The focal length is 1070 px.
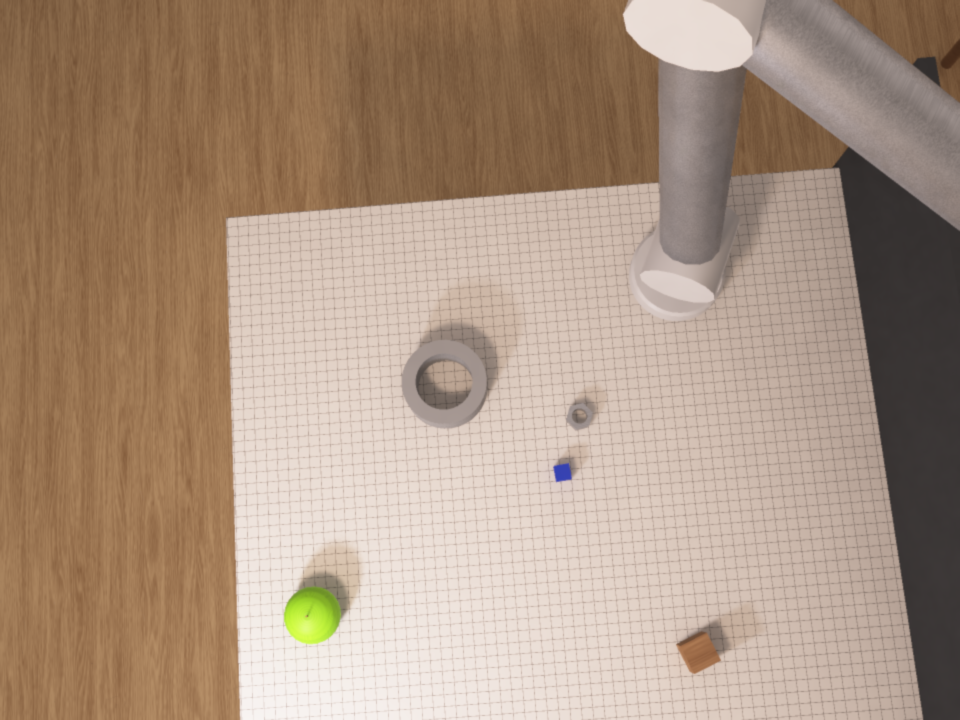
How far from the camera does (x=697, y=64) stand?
0.817 meters

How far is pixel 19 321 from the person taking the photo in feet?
7.861

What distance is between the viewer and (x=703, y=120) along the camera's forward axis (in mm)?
940

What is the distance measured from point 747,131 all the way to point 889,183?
115.0 centimetres

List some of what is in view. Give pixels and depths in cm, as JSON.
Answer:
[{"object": "block", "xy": [562, 472], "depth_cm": 141.6}, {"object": "nut", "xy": [585, 411], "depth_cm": 143.8}]

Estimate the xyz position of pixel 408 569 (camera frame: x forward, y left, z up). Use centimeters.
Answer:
(141.7, 9.5, -27.9)

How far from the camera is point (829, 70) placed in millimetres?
788

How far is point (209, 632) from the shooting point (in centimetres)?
224.7

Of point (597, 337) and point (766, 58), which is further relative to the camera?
point (597, 337)

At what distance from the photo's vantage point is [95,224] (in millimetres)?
2437

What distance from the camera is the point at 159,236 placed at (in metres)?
2.426

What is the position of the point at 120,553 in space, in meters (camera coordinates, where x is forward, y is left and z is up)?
(2.286, 0.771, -0.415)

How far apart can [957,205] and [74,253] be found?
204.9 cm

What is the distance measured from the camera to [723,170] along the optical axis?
3.478ft

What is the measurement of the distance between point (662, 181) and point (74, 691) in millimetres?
1757

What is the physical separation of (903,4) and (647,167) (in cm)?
72.5

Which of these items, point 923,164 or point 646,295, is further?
point 646,295

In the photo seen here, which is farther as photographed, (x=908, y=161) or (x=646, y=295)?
(x=646, y=295)
